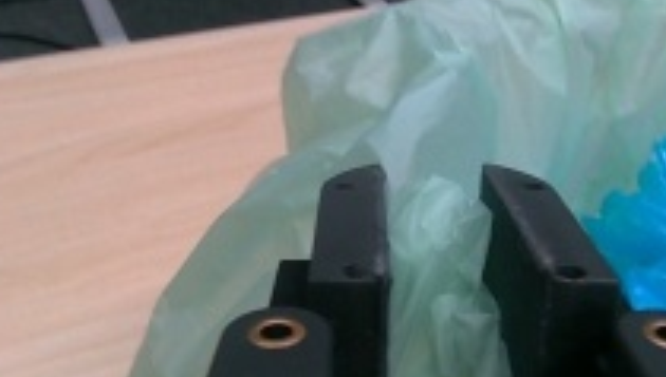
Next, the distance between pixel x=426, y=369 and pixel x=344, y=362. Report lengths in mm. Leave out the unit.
21
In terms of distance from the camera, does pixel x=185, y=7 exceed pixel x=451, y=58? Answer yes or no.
Yes.
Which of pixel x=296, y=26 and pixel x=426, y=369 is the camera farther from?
pixel x=296, y=26
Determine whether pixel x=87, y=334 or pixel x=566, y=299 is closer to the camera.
pixel x=566, y=299
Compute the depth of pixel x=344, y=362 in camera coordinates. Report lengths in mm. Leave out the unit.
78
